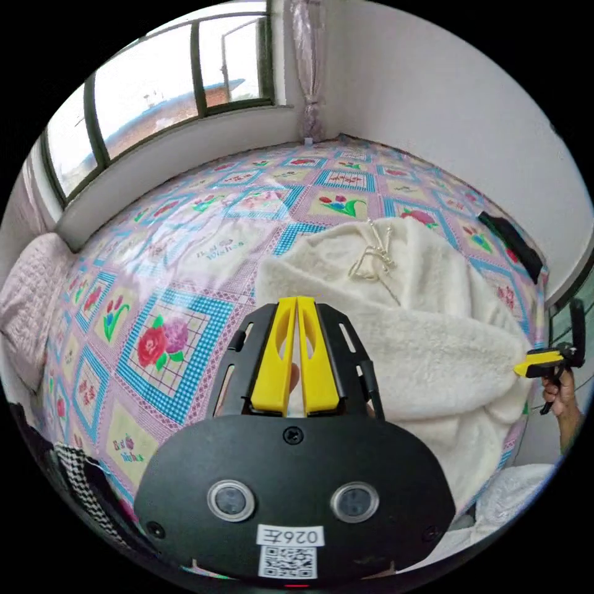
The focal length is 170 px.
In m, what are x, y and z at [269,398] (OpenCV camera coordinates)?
(-0.012, 0.039, 0.064)

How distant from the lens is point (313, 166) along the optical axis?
0.801 meters

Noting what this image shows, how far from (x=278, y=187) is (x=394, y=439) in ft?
2.672

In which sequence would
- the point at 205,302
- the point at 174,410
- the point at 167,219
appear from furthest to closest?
the point at 167,219
the point at 205,302
the point at 174,410

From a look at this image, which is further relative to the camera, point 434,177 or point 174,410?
point 434,177

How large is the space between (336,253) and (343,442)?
394mm

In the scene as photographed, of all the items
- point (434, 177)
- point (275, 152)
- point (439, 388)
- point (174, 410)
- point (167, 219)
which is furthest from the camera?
point (275, 152)

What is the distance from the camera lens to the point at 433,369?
7.42 inches

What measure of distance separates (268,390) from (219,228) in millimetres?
569

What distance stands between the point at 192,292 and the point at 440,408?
0.516 m

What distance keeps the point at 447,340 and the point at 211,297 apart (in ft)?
1.483

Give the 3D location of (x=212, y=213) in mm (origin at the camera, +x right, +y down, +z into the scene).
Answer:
(-329, -336, 565)

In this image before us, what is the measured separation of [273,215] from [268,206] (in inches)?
2.51

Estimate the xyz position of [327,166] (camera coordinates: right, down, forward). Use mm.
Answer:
(158, -768, 801)

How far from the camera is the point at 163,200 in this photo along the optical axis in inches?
30.55

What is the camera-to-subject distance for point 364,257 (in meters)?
0.350

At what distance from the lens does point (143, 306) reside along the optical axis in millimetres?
361

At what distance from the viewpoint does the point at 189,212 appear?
60.1cm

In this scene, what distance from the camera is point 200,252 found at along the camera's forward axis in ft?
1.466

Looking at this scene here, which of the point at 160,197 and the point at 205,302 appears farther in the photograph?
the point at 160,197

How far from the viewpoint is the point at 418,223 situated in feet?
1.246

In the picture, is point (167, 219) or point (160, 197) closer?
point (167, 219)

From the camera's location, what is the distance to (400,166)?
2.887 ft
